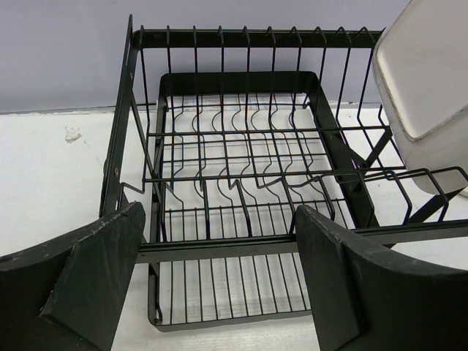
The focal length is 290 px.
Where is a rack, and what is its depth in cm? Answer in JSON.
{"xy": [254, 144], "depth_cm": 49.1}
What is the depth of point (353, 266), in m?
0.08
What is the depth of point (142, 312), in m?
0.35
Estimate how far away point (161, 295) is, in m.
0.35
